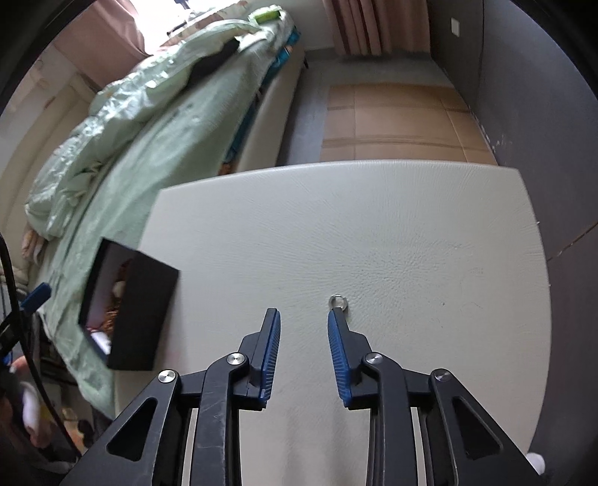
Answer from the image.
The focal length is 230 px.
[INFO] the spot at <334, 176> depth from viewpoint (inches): 7.5
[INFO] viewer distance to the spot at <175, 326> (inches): 7.4
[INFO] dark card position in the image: not found
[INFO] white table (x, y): <374, 224>
